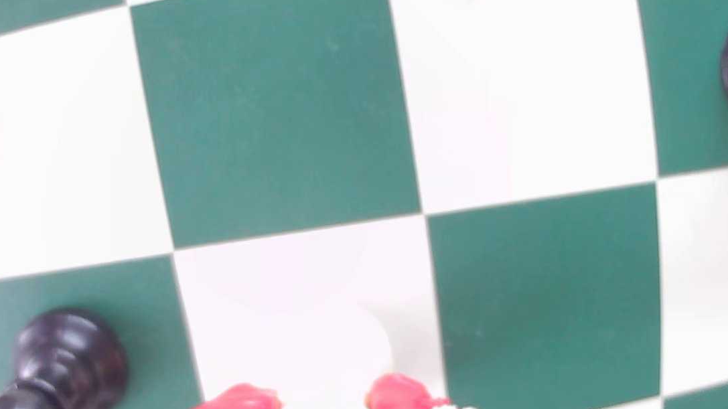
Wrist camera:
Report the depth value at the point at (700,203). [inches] approx. 4.8 in
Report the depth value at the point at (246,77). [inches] approx. 4.6 in
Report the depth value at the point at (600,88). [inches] approx. 4.7 in
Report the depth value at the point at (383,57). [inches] approx. 4.6 in
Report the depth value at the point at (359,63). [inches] approx. 4.6 in
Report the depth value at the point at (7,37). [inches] approx. 4.5 in
